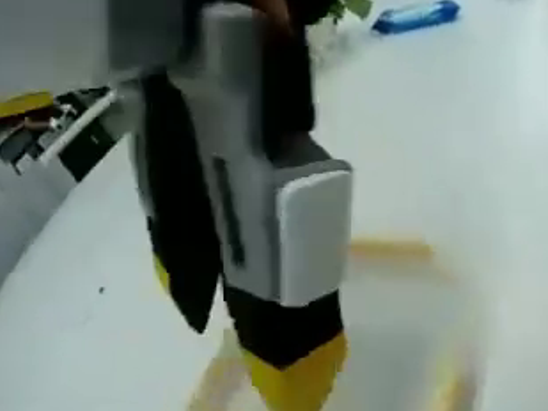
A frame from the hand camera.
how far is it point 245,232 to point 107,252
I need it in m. My estimate is 0.51 m.
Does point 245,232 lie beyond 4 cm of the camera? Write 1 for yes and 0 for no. 1
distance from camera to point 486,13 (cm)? Roughly 62 cm.
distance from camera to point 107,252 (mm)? The camera is 526 mm from point 107,252.
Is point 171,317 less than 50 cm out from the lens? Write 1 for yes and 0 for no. 1
